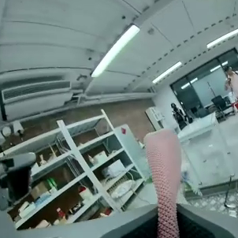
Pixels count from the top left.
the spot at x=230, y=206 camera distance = 23cm
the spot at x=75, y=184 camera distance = 233cm
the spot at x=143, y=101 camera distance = 553cm
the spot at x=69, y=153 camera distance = 203cm
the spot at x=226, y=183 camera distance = 32cm
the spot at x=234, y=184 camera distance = 29cm
